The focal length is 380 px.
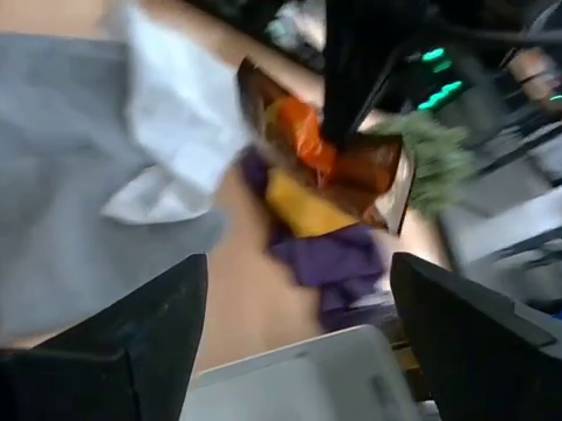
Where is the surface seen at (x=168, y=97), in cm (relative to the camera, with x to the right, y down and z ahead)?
(-11.8, -11.8, 38.8)

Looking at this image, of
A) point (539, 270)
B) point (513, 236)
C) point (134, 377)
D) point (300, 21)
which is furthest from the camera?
point (513, 236)

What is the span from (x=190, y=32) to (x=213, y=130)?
20.6 centimetres

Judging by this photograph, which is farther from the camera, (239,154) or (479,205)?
(479,205)

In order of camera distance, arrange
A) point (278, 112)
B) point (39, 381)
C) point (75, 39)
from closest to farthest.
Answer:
1. point (39, 381)
2. point (278, 112)
3. point (75, 39)

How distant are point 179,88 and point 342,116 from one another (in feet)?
0.857

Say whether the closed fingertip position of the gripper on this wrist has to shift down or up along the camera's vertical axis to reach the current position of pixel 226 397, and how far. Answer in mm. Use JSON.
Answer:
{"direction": "down", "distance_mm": 132}

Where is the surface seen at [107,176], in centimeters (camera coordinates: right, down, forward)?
(-14.2, -2.8, 30.2)

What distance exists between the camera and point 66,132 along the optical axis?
0.985 feet

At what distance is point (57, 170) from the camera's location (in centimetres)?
28.0

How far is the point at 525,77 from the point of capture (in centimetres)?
372.9

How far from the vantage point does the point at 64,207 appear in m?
0.268

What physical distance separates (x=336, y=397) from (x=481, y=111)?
450.6cm

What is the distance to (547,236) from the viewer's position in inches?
138.58

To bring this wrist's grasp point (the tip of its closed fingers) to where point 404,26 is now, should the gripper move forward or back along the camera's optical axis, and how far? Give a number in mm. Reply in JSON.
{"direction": "forward", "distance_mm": 89}

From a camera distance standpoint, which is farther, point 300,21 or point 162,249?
point 300,21

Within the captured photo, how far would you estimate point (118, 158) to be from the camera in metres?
0.316

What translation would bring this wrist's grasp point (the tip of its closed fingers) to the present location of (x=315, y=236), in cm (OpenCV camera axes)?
(3.5, 1.2, 32.7)

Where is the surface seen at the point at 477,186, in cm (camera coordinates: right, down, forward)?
(215.3, -26.5, 430.0)

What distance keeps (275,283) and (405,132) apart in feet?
0.838

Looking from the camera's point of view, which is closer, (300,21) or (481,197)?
(300,21)

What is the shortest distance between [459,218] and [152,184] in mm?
3679

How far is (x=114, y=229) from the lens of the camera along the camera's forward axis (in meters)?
0.293

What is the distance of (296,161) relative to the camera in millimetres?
202

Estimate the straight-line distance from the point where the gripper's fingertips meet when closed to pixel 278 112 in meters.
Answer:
0.116

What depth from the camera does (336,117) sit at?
206 mm

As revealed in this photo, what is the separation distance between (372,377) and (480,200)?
169.35 inches
